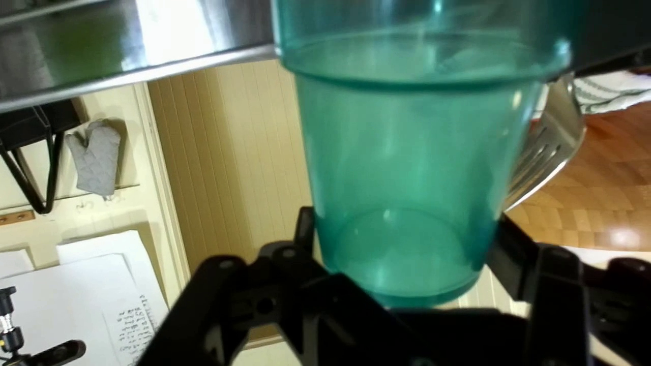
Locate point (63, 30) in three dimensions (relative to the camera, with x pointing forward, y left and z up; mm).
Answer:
(166, 118, 68)

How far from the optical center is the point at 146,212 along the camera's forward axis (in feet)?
6.250

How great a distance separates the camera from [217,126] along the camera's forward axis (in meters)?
2.718

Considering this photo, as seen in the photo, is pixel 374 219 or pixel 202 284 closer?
pixel 202 284

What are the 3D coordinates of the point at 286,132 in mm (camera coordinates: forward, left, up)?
(2777, 307, 388)

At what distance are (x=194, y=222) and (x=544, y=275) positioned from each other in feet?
8.220

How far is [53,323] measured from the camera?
188.4cm

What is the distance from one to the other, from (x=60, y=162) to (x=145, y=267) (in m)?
0.664

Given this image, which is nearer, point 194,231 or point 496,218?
point 496,218

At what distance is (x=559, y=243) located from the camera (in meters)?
0.359

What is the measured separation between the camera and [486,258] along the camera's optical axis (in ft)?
0.480

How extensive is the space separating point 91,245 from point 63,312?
37.5 centimetres

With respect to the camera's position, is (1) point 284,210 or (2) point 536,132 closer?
(2) point 536,132

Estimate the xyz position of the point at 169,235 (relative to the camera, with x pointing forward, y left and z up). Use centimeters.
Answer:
(193.0, 81.8, -26.5)

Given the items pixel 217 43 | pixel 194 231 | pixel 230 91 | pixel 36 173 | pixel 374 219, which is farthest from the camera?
pixel 230 91

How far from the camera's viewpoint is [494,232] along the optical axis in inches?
5.54

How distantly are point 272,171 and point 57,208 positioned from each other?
1.323 meters

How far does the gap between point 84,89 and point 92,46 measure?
0.76 inches

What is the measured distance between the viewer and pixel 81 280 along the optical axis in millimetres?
1876

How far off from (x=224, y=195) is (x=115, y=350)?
45.97 inches

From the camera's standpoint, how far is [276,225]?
278.0cm

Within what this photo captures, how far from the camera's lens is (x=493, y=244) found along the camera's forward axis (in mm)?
150

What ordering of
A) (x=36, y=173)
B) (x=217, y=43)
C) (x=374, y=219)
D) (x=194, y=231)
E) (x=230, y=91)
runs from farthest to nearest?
(x=230, y=91), (x=194, y=231), (x=36, y=173), (x=217, y=43), (x=374, y=219)
